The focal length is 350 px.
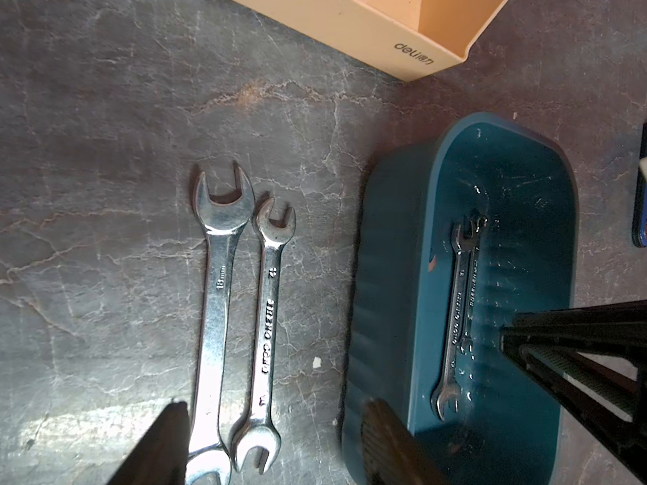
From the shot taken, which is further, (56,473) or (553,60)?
(553,60)

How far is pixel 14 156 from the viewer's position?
129 mm

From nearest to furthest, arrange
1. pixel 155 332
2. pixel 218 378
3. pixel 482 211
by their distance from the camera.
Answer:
pixel 155 332, pixel 218 378, pixel 482 211

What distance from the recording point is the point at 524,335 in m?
0.219

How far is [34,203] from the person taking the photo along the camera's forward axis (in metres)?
0.135

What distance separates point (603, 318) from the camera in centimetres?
20.5

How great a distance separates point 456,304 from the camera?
1.004 feet

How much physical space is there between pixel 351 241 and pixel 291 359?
0.083m

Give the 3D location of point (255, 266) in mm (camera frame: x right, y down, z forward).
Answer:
(-41, 13, 201)

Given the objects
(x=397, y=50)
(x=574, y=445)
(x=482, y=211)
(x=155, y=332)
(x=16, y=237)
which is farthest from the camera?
(x=574, y=445)

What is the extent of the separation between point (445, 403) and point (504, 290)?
0.099 meters

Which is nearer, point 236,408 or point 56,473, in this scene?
point 56,473

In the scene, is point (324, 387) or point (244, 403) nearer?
point (244, 403)

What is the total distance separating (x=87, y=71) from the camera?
0.142 meters

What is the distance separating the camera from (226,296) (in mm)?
190

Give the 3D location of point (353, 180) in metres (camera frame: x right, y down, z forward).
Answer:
(0.019, -0.040, 0.240)

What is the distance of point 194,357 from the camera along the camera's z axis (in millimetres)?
183

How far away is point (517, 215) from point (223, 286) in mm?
245

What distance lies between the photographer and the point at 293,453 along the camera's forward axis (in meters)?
0.227

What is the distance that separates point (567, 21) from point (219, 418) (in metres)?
0.495

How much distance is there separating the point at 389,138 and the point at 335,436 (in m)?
0.199

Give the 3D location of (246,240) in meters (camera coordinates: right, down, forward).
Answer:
(-0.045, -0.001, 0.196)

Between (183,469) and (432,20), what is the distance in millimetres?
276
